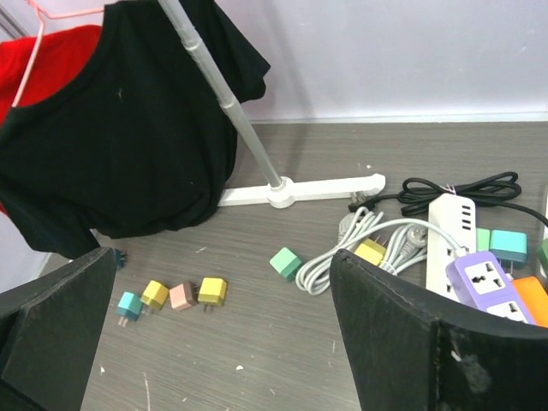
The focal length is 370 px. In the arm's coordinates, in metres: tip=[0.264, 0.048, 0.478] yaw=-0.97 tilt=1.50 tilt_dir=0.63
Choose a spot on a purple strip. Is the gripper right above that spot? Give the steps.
Purple strip: pixel (487, 281)
Going straight down, the gripper lands at: (356, 408)
Offset right in the image: about 0.185 m
Offset up in the image: about 0.112 m
Image right, in the arm's axes = (cos(yaw), sin(yaw)) = (cos(-0.97), sin(-0.97)) = (0.565, -0.825)
Image up, in the arm's axes = (-sin(yaw), cos(yaw)) = (0.825, 0.565)
Move = offset right * image right + offset up * image up = 0.185 * (0.565, -0.825) + 0.112 * (0.825, 0.565) = (0.197, -0.089) m
Goal = tip + move = (0.264, 0.048) + (0.197, -0.089) = (0.461, -0.041) m
Length of the move = sqrt(0.197^2 + (-0.089)^2) = 0.216 m
Lined up (within 0.02 m)? 0.216 >= 0.02, so no
